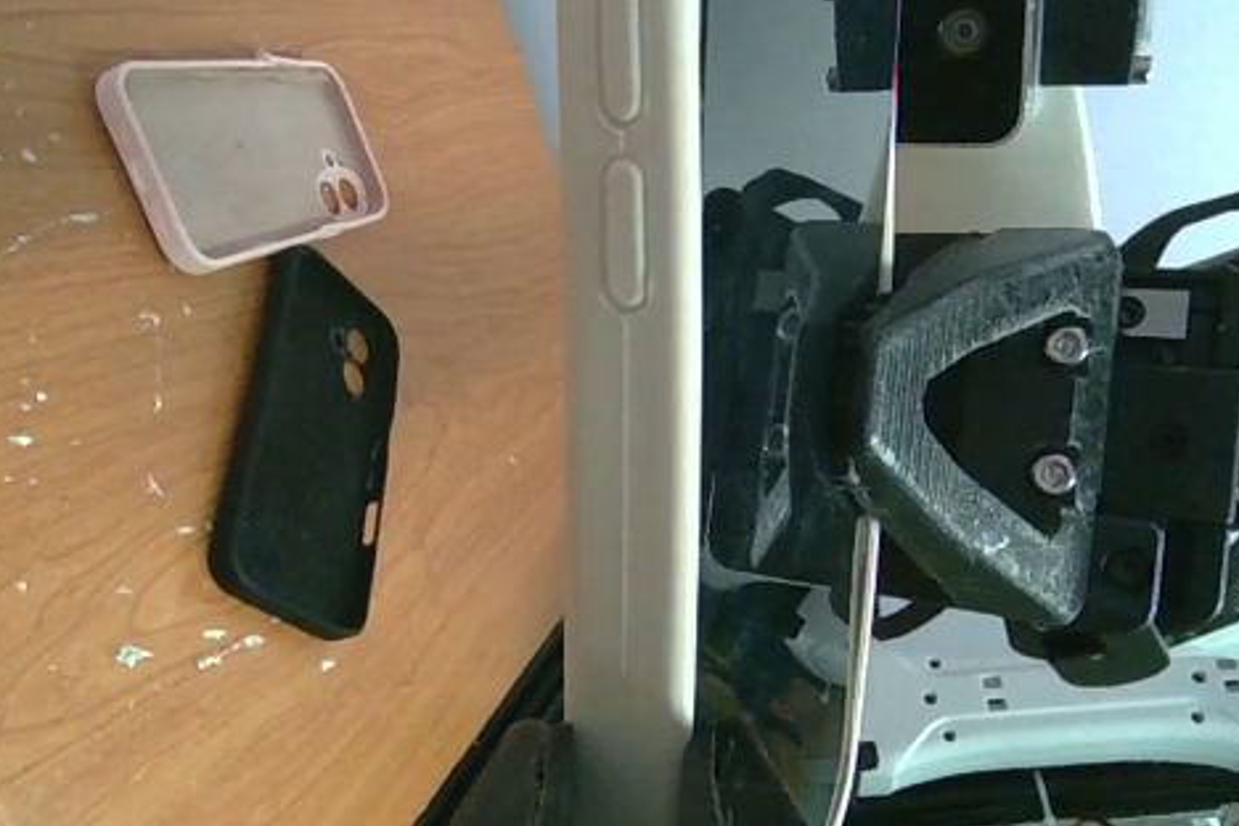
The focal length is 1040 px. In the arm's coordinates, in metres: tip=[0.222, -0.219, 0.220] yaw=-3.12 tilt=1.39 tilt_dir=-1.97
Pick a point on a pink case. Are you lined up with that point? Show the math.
Pink case: pixel (244, 152)
Where the gripper would land, going straight down: left of the image
Offset right in the image: about 0.084 m
Offset up in the image: about 0.304 m
Image right, in the arm's axes = (cos(yaw), sin(yaw)) = (cos(-3.12), sin(-3.12)) = (-1.000, -0.022)
Image up, in the arm's axes = (-sin(yaw), cos(yaw)) = (0.022, -1.000)
Move = offset right * image right + offset up * image up = 0.084 * (-1.000, -0.022) + 0.304 * (0.022, -1.000) = (-0.077, -0.306) m
New position = tip + move = (0.222, -0.219) + (-0.077, -0.306) = (0.145, -0.525) m
Length of the move = sqrt((-0.077)^2 + (-0.306)^2) = 0.316 m
Lined up (within 0.02 m)? 0.316 >= 0.02, so no
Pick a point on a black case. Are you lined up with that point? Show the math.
Black case: pixel (297, 520)
Where the gripper would land, going straight down: left of the image
Offset right in the image: about 0.161 m
Offset up in the image: about 0.179 m
Image right, in the arm's axes = (cos(yaw), sin(yaw)) = (cos(-3.12), sin(-3.12)) = (-1.000, -0.022)
Image up, in the arm's axes = (-sin(yaw), cos(yaw)) = (0.022, -1.000)
Move = offset right * image right + offset up * image up = 0.161 * (-1.000, -0.022) + 0.179 * (0.022, -1.000) = (-0.157, -0.183) m
New position = tip + move = (0.222, -0.219) + (-0.157, -0.183) = (0.065, -0.402) m
Length of the move = sqrt((-0.157)^2 + (-0.183)^2) = 0.241 m
Lined up (within 0.02 m)? 0.241 >= 0.02, so no
